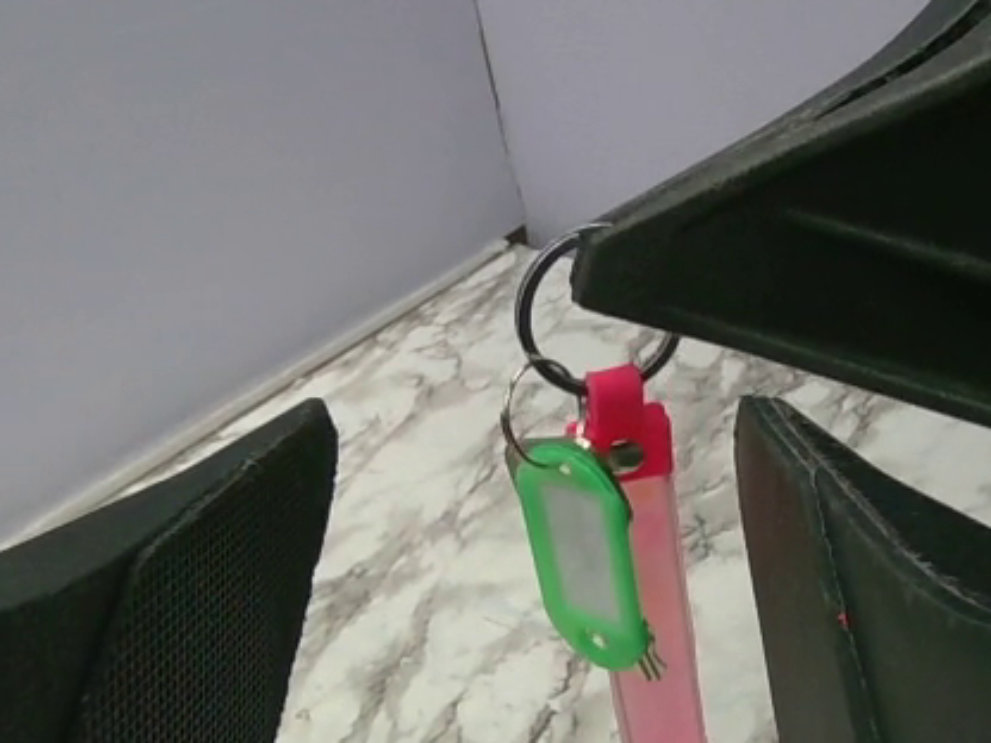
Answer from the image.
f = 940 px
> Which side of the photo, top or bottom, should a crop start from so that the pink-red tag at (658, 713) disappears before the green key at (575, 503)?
Bottom.
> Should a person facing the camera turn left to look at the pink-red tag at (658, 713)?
Yes.
